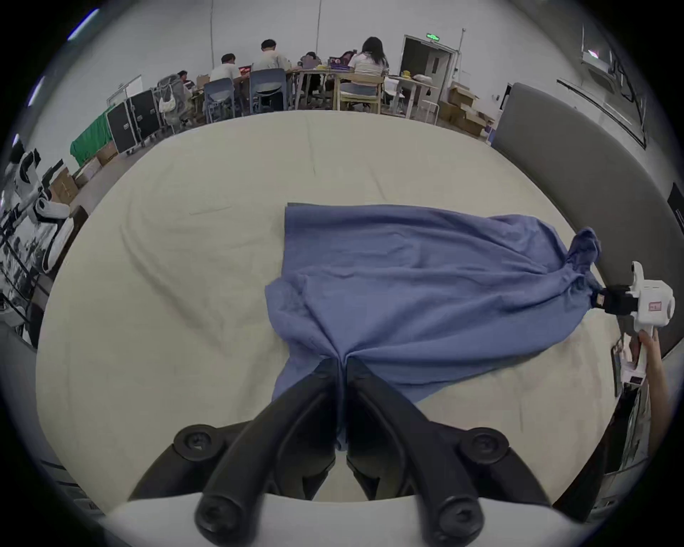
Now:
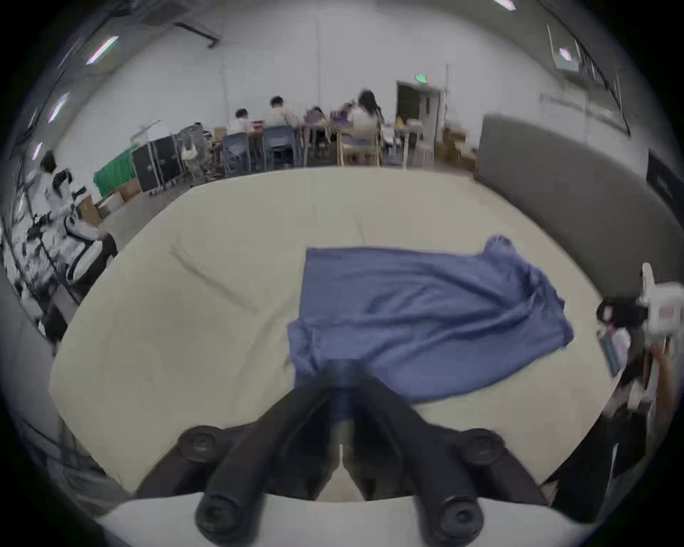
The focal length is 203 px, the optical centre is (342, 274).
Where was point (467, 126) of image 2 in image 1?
[476, 91]
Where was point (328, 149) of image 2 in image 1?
[322, 98]
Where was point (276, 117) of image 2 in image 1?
[267, 60]
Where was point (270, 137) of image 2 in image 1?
[258, 82]
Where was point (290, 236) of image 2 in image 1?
[274, 198]
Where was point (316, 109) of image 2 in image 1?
[312, 54]
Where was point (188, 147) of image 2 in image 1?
[166, 99]
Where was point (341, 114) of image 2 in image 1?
[341, 61]
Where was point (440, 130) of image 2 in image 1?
[446, 89]
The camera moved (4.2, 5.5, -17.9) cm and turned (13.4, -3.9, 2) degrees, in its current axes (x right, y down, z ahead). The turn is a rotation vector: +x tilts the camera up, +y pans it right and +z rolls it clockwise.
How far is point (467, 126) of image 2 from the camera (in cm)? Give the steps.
In image 1: (476, 91)
Lens distortion: too large to triangulate
Estimated depth ≈ 452.1 cm
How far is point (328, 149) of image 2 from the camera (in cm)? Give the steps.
In image 1: (322, 98)
Lens distortion: too large to triangulate
Estimated depth ≈ 380.4 cm
